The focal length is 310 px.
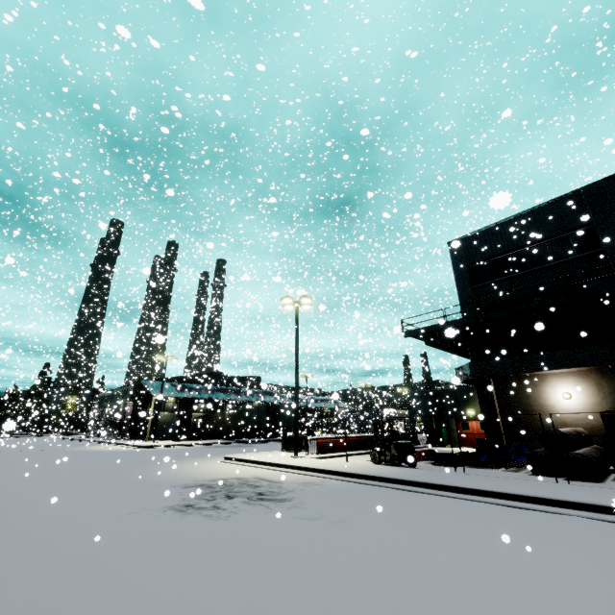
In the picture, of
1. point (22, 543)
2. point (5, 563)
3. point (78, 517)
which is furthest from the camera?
point (78, 517)

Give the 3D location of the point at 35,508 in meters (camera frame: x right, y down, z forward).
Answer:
(-7.38, 5.45, 8.33)

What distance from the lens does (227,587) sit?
4.16 m

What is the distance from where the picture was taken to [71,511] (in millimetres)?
7992

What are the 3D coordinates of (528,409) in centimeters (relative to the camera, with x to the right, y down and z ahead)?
(1280, 594, 1784)

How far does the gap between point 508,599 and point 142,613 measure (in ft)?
14.6

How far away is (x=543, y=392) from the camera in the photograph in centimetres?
1752

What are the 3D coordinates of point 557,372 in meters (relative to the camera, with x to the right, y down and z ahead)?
(14.06, 3.64, 17.27)

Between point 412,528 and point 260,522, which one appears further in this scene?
point 260,522

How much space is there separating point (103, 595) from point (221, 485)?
7874 mm

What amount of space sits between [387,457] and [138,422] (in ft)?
130

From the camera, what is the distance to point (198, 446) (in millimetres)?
33000

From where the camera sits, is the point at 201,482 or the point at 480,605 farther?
the point at 201,482

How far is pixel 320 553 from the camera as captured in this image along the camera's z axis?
5297 millimetres

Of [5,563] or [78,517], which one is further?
[78,517]

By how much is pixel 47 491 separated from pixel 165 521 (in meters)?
6.71

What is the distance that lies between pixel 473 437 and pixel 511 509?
71.5ft

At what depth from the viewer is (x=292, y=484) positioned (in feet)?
37.4

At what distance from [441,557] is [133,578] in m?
4.76

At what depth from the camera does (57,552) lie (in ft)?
17.8

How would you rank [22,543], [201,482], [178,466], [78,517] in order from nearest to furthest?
[22,543] → [78,517] → [201,482] → [178,466]

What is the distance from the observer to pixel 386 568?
470 cm

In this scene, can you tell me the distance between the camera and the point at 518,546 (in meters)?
5.52
